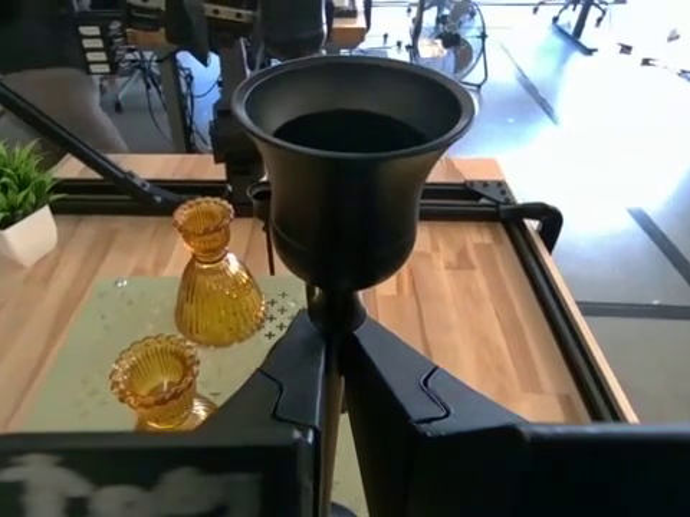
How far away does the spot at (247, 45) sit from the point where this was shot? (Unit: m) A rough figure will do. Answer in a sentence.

Seen from the camera, the spot at (247, 45) lies at a depth of 0.41 metres.

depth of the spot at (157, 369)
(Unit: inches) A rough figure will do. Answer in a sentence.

Measured from the camera, the spot at (157, 369) is 8 inches away.

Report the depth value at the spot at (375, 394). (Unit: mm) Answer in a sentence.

The z-distance from the camera to the spot at (375, 394) is 78 millimetres.

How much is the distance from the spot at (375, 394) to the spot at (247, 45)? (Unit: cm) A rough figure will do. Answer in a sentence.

Between the spot at (375, 394) and the spot at (247, 45), the distance is 41 centimetres.

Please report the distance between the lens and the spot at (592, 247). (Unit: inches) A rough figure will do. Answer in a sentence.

From where the picture was taken, the spot at (592, 247) is about 82 inches away.

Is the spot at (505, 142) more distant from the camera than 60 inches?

yes

